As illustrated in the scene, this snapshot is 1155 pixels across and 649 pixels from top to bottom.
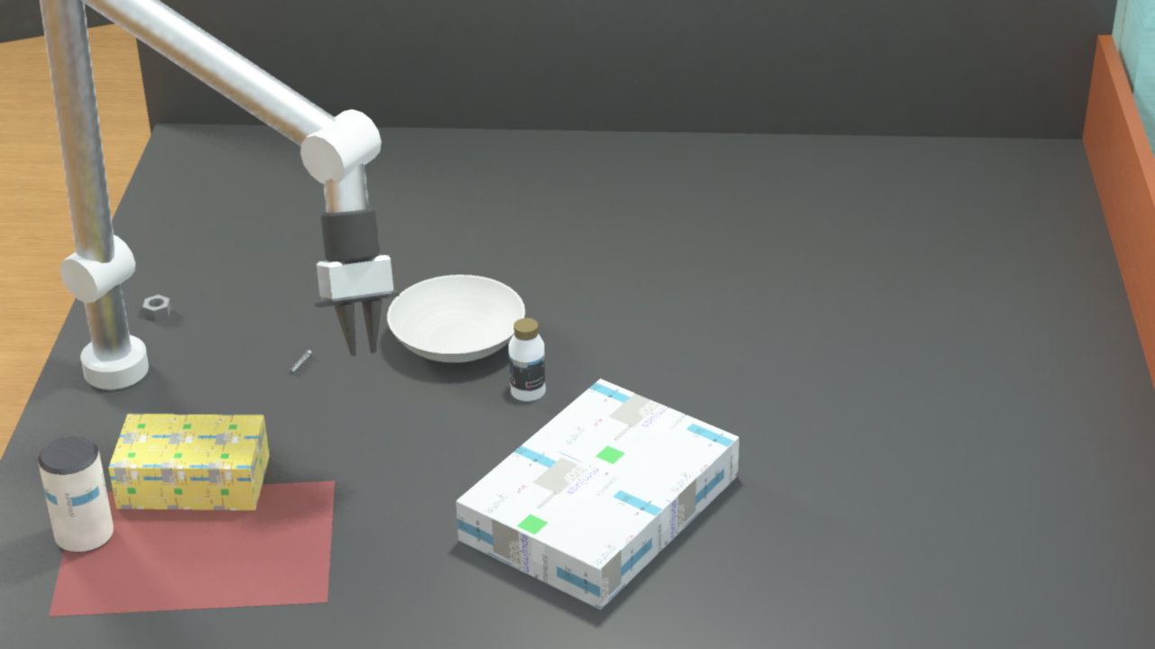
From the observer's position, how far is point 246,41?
3.003 m

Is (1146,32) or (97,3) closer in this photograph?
(97,3)

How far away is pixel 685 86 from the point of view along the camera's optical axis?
9.853 feet

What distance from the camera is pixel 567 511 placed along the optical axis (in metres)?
2.244

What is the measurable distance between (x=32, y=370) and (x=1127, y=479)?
2.090 meters

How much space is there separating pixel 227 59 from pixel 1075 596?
43.26 inches

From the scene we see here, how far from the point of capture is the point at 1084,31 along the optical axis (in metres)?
2.913

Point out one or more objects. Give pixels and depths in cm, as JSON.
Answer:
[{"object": "bowl", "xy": [456, 317], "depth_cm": 265.0}, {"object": "can", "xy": [76, 494], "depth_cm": 223.6}]

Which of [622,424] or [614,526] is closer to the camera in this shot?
[614,526]

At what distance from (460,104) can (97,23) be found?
2029 millimetres

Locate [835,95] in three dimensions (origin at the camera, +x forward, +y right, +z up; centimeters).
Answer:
(299.7, 38.2, 33.9)

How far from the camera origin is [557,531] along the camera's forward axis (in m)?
2.217

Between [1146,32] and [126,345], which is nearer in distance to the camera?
[126,345]

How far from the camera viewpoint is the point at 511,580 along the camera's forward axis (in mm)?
2240

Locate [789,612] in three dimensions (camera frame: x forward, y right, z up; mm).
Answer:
(2193, 230, -313)

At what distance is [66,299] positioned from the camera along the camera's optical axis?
3854 mm

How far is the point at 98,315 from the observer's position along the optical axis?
8.167ft

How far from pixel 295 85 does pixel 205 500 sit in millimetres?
902
